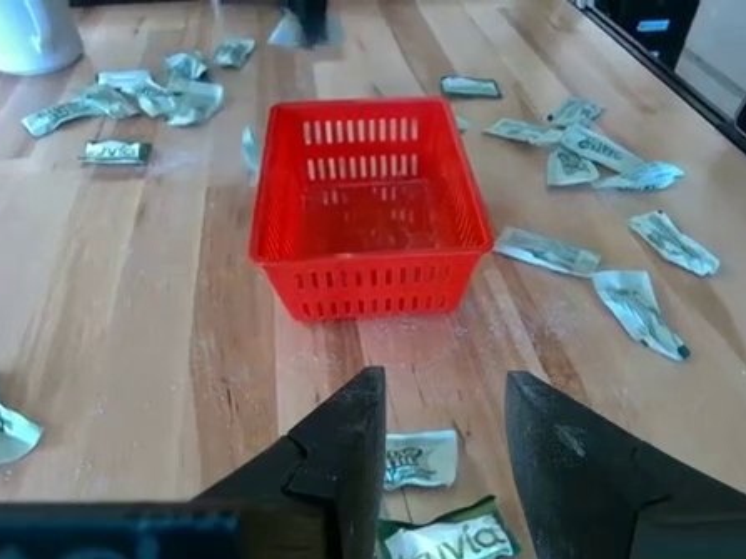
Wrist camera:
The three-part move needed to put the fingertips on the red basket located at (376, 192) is 31 mm left, 2 mm up and 278 mm forward.
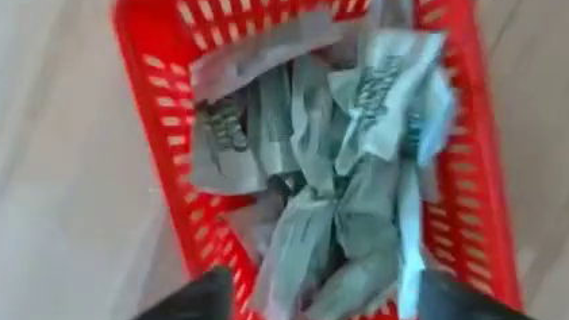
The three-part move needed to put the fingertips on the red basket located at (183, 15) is 47 mm left, 69 mm up and 64 mm forward.
